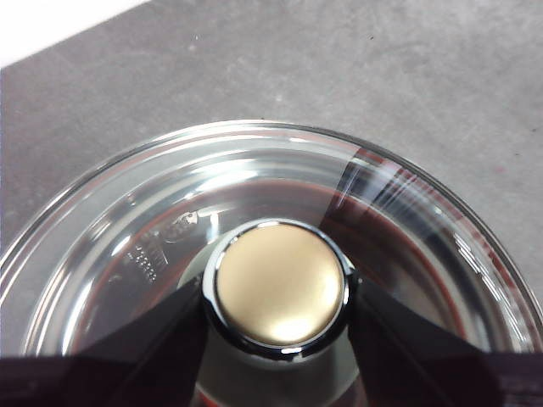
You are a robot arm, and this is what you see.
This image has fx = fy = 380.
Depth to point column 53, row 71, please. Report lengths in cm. 50.1
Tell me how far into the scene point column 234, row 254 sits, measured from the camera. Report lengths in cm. 11.3
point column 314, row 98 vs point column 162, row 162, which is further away point column 314, row 98
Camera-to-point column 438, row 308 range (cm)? 17.2
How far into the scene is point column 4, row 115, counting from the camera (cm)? 45.7
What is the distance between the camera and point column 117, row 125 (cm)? 44.9
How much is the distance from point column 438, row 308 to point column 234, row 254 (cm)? 10.7
